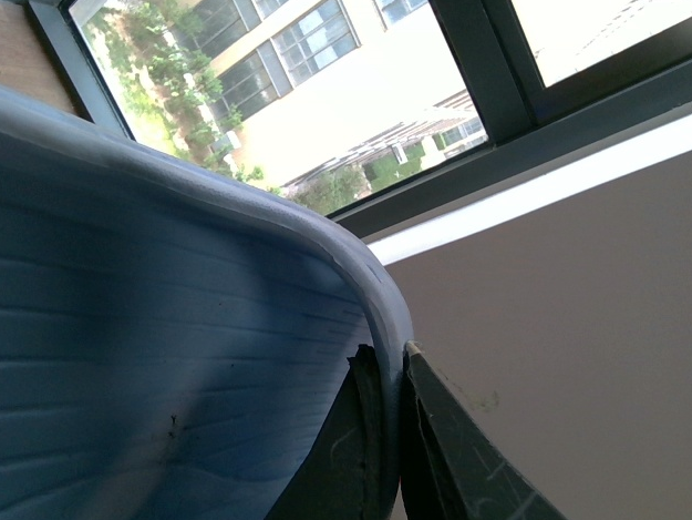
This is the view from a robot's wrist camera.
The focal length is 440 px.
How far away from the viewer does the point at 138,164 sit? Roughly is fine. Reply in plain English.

Along the camera's viewing axis, the point at 138,164 is 7 cm out.

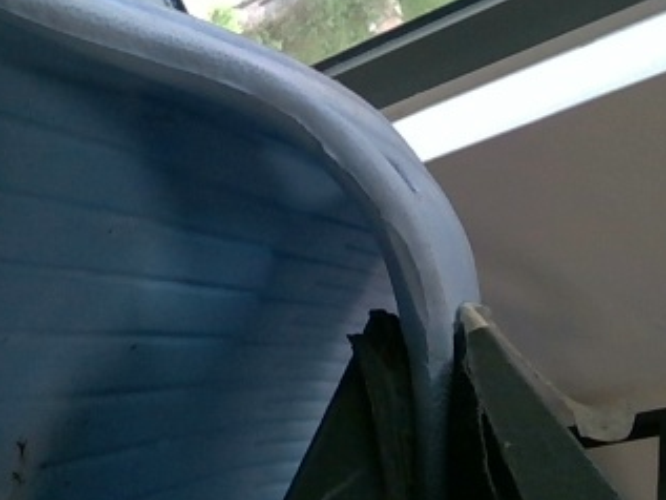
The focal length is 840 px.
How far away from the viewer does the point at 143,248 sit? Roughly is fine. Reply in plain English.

Along the camera's viewing axis, the point at 143,248 is 14 cm out.

